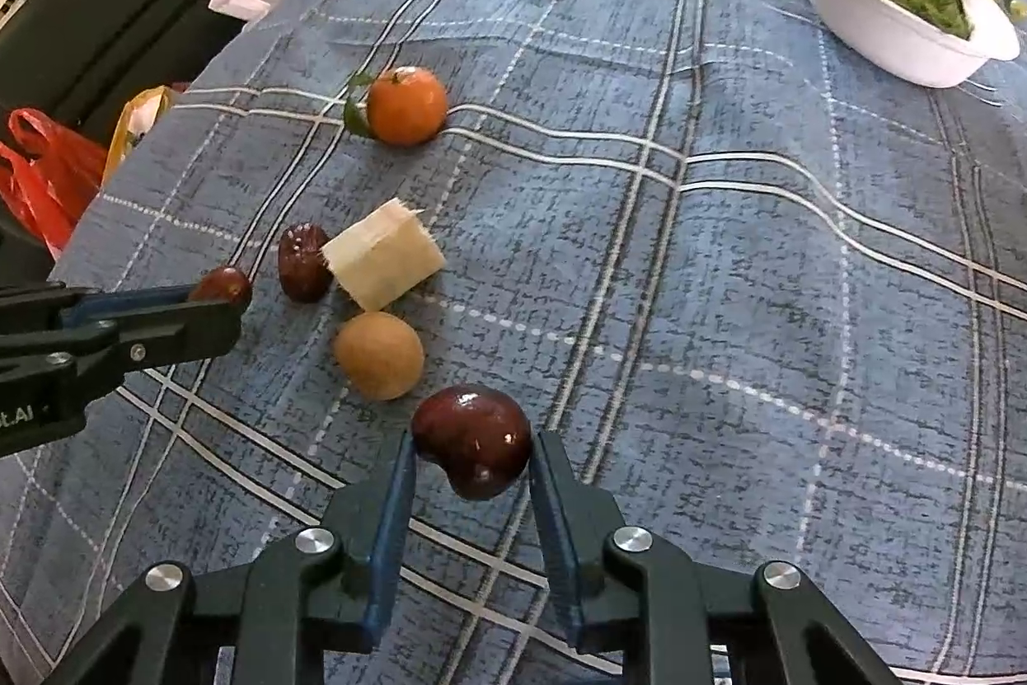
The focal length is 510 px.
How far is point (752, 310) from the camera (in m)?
0.142
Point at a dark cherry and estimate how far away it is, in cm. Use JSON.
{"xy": [471, 429], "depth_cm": 11.7}
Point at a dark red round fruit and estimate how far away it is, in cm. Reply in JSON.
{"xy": [223, 284], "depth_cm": 16.2}
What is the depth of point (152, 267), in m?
0.214
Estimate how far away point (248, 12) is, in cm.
78.9
